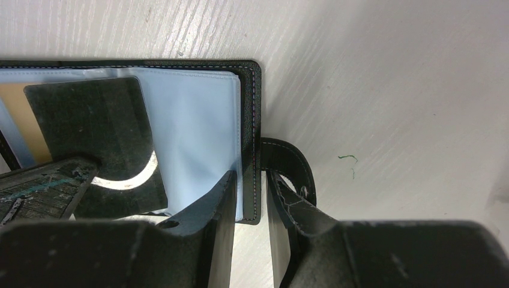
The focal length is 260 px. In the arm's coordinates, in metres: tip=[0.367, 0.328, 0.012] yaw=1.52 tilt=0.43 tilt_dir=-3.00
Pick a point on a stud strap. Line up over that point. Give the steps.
Stud strap: at (294, 171)
Going straight down, the gripper lands at: (250, 172)
Gap right in the picture ≈ 0.025 m
Gap up in the picture ≈ 0.001 m
Picture right, in the arm's axes = (cos(yaw), sin(yaw)) = (cos(1.52), sin(1.52)) = (0.051, 0.999)
Picture up, in the arm's axes = (-sin(yaw), cos(yaw)) = (-0.999, 0.051)
Move = gap right * picture right + gap up * picture up = 0.025 * (0.051, 0.999) + 0.001 * (-0.999, 0.051) = (0.000, 0.025) m
Goal = tip + move = (0.367, 0.328) + (0.000, 0.025) = (0.367, 0.353) m
Distance to move = sqrt(0.000^2 + 0.025^2) = 0.025 m
Lined up before the move (within 0.02 m)? 0.025 >= 0.02, so no
